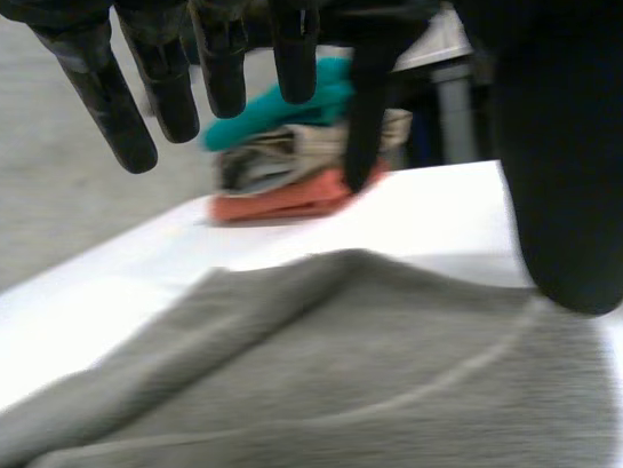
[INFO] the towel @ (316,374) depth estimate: 25.9 cm.
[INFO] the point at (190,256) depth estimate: 55.3 cm.
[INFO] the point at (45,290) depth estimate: 58.5 cm.
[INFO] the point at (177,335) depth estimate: 33.7 cm.
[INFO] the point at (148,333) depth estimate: 36.3 cm.
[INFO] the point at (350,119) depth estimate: 24.0 cm.
